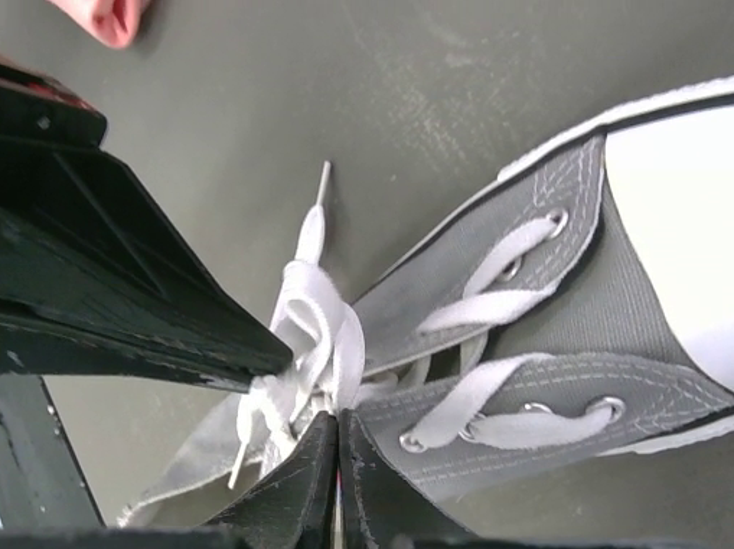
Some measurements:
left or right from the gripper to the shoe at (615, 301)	right
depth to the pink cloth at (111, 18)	276 millimeters
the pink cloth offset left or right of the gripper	left by 115 millimeters
